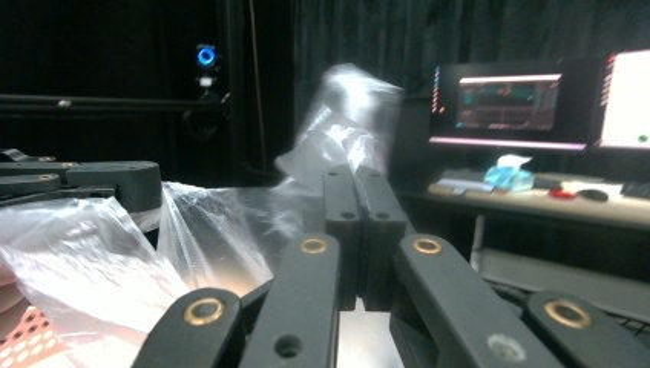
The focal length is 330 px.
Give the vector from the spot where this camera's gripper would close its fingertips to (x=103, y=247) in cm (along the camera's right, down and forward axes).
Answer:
(-10.7, 2.2, 3.5)

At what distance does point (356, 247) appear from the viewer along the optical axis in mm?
83

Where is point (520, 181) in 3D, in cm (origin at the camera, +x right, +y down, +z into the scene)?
(69.1, -0.6, 117.0)

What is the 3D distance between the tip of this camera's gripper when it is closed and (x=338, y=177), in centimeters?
1.0

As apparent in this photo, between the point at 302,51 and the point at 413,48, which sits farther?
the point at 302,51

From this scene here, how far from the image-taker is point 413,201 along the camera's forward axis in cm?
106.6

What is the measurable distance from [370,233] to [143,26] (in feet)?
4.830

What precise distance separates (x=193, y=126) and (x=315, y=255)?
4.770 feet

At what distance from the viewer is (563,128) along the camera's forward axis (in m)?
1.291

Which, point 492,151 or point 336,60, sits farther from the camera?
point 336,60

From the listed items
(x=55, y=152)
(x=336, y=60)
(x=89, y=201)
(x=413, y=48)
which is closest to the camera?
(x=89, y=201)

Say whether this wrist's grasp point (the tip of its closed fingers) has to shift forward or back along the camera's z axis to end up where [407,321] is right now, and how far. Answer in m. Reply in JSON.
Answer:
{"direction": "back", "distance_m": 0.037}

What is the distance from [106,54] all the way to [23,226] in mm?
1296

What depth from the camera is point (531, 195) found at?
1107 millimetres

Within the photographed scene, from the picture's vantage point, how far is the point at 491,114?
1.418 metres

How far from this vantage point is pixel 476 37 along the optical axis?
1.722 m

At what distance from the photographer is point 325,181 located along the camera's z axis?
0.348 ft

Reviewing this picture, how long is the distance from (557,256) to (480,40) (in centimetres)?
117.5

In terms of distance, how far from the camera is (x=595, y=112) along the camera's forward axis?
123.2cm

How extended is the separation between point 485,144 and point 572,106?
333 millimetres

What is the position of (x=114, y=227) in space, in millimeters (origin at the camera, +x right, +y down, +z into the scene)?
(-95, 20, 150)

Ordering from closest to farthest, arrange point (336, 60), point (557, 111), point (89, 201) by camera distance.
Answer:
point (89, 201) → point (557, 111) → point (336, 60)

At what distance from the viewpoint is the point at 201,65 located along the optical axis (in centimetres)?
135.8

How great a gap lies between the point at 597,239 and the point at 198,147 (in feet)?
6.279

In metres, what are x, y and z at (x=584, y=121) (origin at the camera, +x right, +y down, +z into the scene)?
(0.987, -0.233, 1.254)

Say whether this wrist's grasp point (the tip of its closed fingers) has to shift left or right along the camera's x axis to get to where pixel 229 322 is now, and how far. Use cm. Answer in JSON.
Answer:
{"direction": "left", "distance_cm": 2.4}

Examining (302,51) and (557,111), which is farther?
(302,51)
